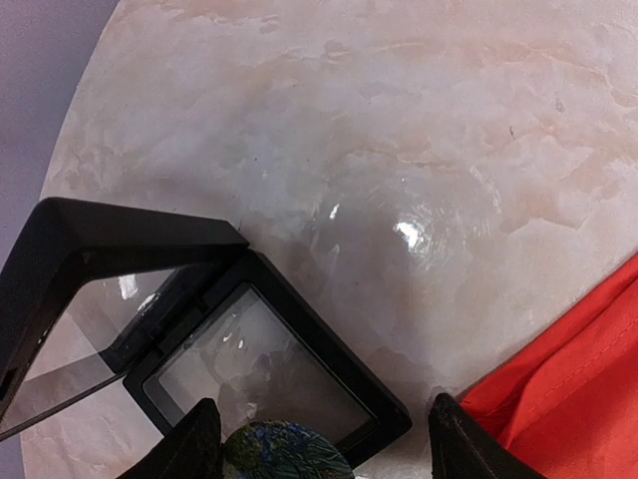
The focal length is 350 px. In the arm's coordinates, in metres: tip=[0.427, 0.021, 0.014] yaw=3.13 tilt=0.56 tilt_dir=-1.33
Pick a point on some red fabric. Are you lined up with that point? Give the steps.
Red fabric: pixel (559, 406)
Going straight down, the gripper lands at: (324, 414)
Offset right in the picture ~ 0.073 m
Offset up in the picture ~ -0.003 m
Picture right, in the arm's axes = (cos(yaw), sin(yaw)) = (cos(3.13), sin(3.13)) = (-1.000, 0.012)
Picture up, in the arm's axes = (-sin(yaw), cos(yaw)) = (-0.012, -1.000)
Move = offset right * picture right + offset up * picture up = 0.073 * (-1.000, 0.012) + (-0.003) * (-0.012, -1.000) = (-0.073, 0.004) m
New position = tip + move = (0.427, 0.021) + (-0.073, 0.004) = (0.354, 0.025) m
Length of the move = sqrt((-0.073)**2 + 0.004**2) = 0.073 m
Lined up (within 0.02 m)? 0.073 >= 0.02, so no
